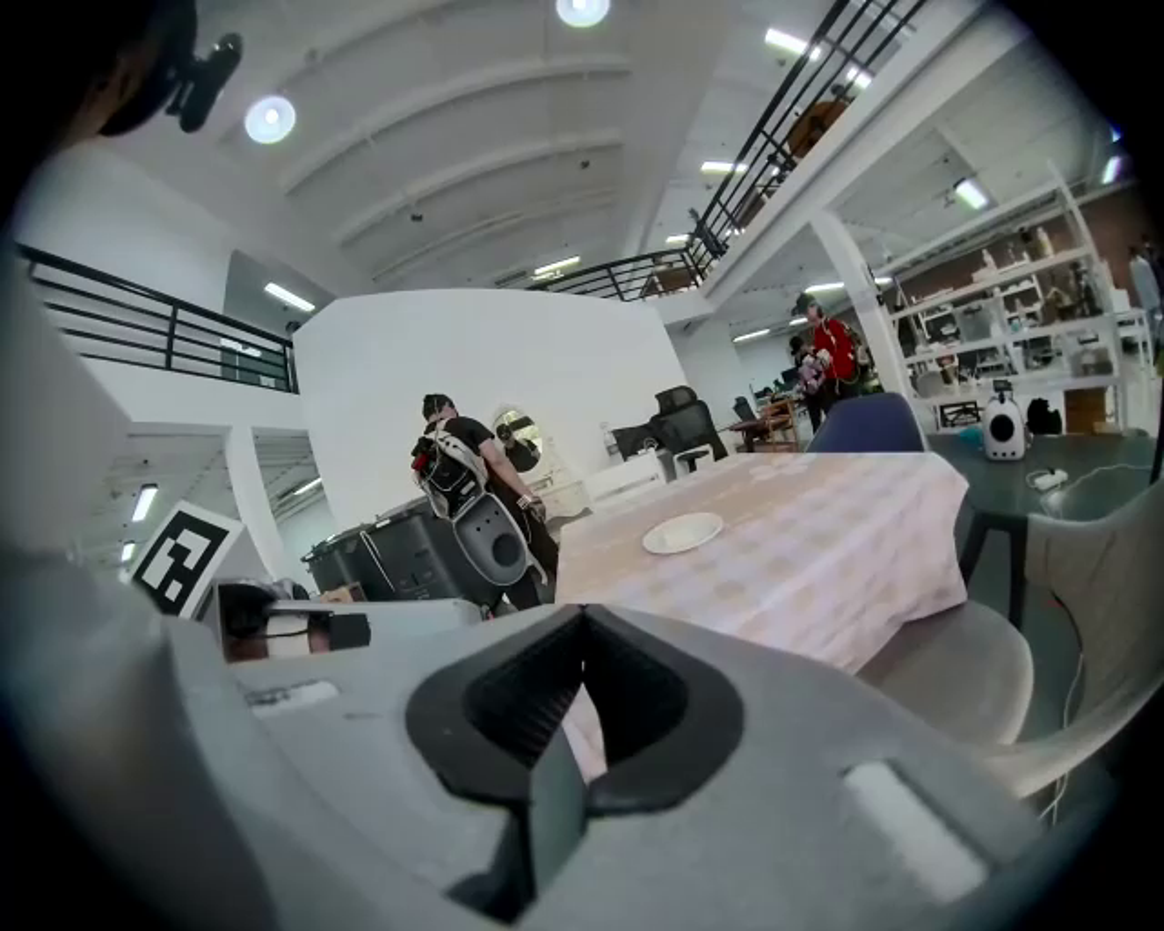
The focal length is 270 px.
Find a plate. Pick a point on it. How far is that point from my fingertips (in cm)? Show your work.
Where the fingertips would meet: at (566, 595), depth ≈ 10.7 cm
Plate: at (684, 533), depth ≈ 47.8 cm
Forward = object depth − fingertip depth = 47.8 − 10.7 = 37.1 cm
Right of the fingertips ≈ 19.2 cm
Down from the fingertips ≈ 7.1 cm
Distance = √(forward² + right² + down²) = √(37.1² + 19.2² + 7.1²) = 42.4 cm
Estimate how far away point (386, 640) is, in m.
0.097
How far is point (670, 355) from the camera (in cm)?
243.5
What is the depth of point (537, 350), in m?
2.339
